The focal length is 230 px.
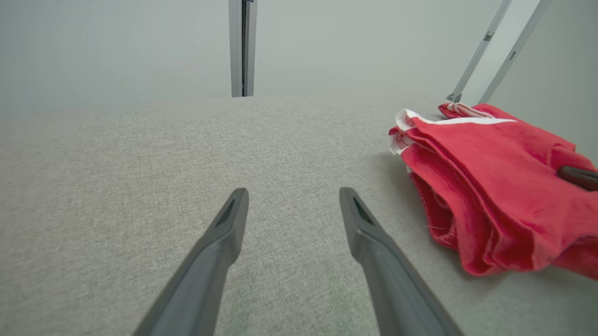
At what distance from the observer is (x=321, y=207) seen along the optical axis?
7.08 inches

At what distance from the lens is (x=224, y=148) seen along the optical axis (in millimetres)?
225

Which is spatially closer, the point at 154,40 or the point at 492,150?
the point at 492,150

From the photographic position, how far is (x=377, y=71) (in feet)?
2.59

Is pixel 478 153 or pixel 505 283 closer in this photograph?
pixel 505 283

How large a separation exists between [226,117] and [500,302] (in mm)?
305

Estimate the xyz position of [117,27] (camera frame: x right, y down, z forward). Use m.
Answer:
(-0.357, -0.300, 0.427)

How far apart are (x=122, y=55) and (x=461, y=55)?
1.14 metres

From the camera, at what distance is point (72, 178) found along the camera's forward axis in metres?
0.17

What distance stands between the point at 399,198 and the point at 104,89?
0.62 meters

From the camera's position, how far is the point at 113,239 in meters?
0.14

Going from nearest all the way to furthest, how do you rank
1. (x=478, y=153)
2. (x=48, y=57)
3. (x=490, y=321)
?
(x=490, y=321) → (x=478, y=153) → (x=48, y=57)

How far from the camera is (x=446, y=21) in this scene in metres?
0.76

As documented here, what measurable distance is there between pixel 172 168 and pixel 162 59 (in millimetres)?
444

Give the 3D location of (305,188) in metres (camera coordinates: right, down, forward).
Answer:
(0.006, 0.008, 0.194)

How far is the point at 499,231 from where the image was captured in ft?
0.45

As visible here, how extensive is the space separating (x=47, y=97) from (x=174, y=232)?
1.815 feet

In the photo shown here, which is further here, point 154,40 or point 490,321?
point 154,40

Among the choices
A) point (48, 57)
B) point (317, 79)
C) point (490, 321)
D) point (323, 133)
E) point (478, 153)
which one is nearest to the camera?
point (490, 321)

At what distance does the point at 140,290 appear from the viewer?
119 mm

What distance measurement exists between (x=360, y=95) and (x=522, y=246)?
0.34 meters

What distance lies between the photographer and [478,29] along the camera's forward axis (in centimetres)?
84.0

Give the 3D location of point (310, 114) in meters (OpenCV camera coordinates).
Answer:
(0.016, -0.090, 0.315)
